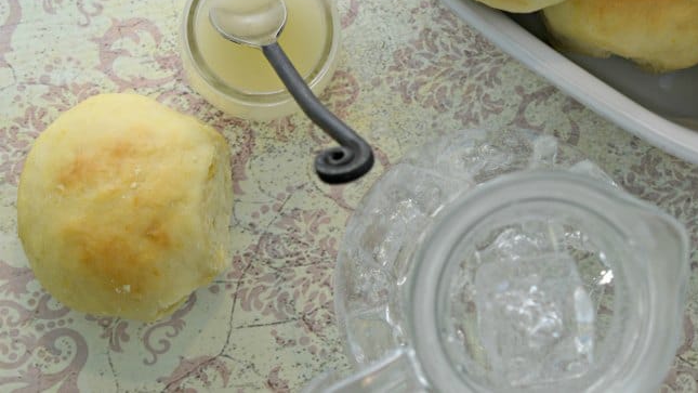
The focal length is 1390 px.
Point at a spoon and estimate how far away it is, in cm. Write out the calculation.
Position in the image: (329, 122)
Opposite edges: (223, 8), (359, 174)
Size in pixels = sqrt((359 - 223)^2 + (174 - 8)^2) = 215 px
Real size ≈ 7.1 cm
Depth = focal length * real size / size in pixels = 1390 * 7.1 / 215 = 45.9 cm
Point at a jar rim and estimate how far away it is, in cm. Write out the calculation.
Position in the image: (215, 79)
Opposite edges: (182, 54), (333, 4)
Size in pixels = sqrt((333 - 182)^2 + (54 - 4)^2) = 159 px
Real size ≈ 5.5 cm
Depth = focal length * real size / size in pixels = 1390 * 5.5 / 159 = 48.1 cm
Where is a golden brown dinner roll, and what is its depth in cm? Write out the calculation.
Position in the image: (126, 207)
Opposite edges: (110, 315), (143, 96)
Size in pixels = sqrt((143 - 110)^2 + (315 - 96)^2) = 221 px
Real size ≈ 7.3 cm
Depth = focal length * real size / size in pixels = 1390 * 7.3 / 221 = 45.9 cm
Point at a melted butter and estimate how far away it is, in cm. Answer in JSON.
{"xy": [291, 38], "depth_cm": 48.5}
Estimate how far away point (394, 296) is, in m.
0.433
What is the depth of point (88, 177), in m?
0.454
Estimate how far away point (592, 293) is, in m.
0.409
